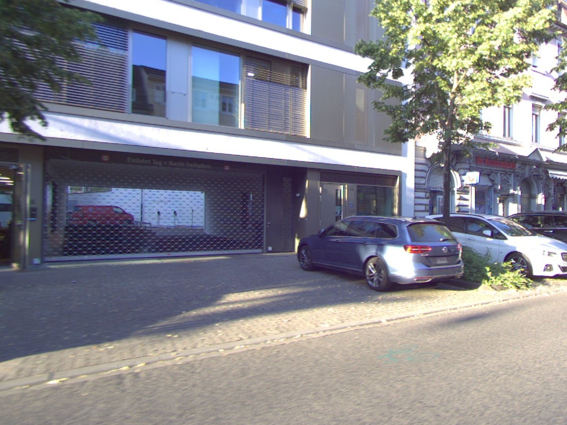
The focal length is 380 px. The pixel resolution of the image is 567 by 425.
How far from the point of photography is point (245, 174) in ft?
54.6

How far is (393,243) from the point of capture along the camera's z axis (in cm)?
722

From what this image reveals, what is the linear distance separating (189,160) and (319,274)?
19.5ft

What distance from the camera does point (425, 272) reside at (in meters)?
7.00

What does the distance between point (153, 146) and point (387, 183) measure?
893 centimetres

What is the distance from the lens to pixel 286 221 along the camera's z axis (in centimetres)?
1489

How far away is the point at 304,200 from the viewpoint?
1355 centimetres

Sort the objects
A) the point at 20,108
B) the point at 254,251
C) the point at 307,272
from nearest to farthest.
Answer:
the point at 20,108
the point at 307,272
the point at 254,251

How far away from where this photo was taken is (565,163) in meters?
21.1

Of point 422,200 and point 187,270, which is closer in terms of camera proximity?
point 187,270

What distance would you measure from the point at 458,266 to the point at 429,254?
673mm

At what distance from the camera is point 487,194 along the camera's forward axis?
1891 cm

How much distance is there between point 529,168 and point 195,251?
17.8 metres

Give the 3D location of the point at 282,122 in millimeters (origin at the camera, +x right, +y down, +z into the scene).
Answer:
(-27, -2963, 13122)

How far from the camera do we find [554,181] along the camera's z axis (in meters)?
21.5

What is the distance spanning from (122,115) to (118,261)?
3.82 metres

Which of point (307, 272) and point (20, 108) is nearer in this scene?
point (20, 108)

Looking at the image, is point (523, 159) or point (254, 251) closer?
point (254, 251)

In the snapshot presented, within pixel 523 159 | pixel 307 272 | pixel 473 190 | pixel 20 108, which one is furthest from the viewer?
pixel 473 190

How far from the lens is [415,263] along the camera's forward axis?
6974 millimetres

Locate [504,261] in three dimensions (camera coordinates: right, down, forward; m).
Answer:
(5.04, 1.08, 8.33)

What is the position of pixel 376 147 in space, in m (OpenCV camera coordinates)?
(3.68, -2.46, 14.79)

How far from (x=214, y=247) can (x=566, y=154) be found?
21.1m
